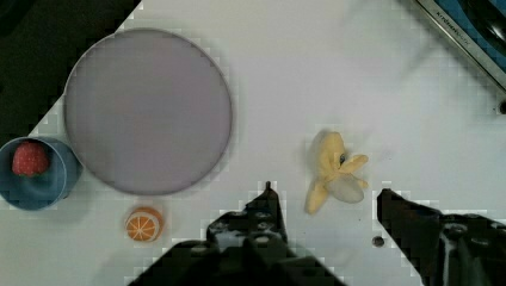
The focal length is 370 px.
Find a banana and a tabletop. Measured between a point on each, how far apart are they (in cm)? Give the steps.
Banana: pixel (331, 168), depth ≈ 54.7 cm
Tabletop: pixel (370, 76), depth ≈ 57.2 cm
Difference across the image ≈ 15.5 cm
Depth difference = 57.2 - 54.7 = 2.5 cm
Straight-line distance = √(difference across the image² + depth difference²) = √(15.5² + 2.5²) = 15.7 cm
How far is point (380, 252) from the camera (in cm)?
55.7
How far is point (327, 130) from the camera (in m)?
0.560
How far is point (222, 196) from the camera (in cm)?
55.3
